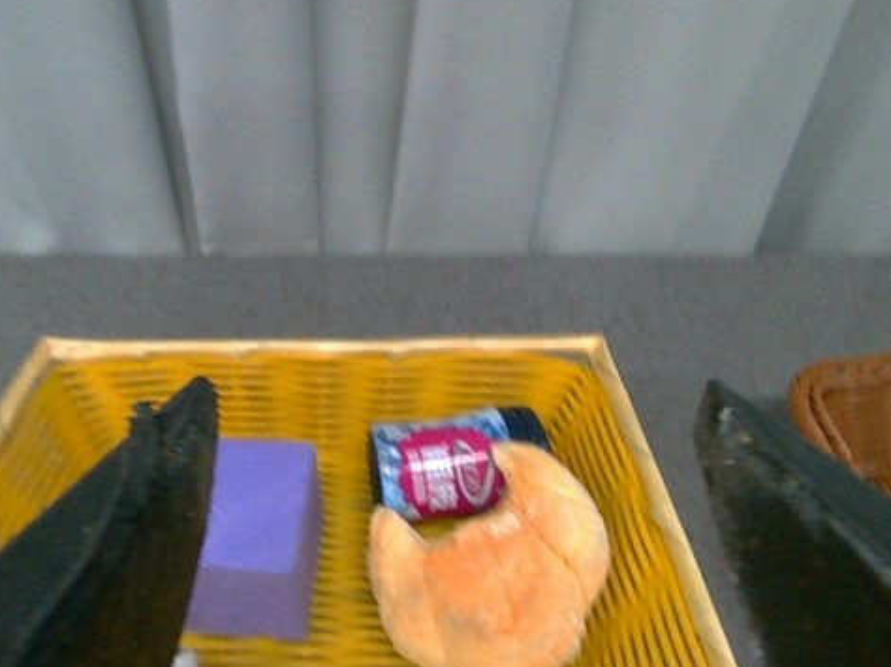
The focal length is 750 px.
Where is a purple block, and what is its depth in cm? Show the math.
Pixel: (258, 558)
Edge pixels: (246, 636), (271, 440)
Size in pixels = √((271 − 246)² + (636 − 440)²) = 198 px
Real size ≈ 7.8 cm
Depth = focal length × real size ÷ size in pixels = 750 × 7.8 ÷ 198 = 29.5 cm
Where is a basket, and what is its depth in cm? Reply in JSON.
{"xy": [655, 651], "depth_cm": 27.4}
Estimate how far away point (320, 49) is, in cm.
41.6
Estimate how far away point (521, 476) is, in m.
0.301
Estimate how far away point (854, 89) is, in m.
0.467
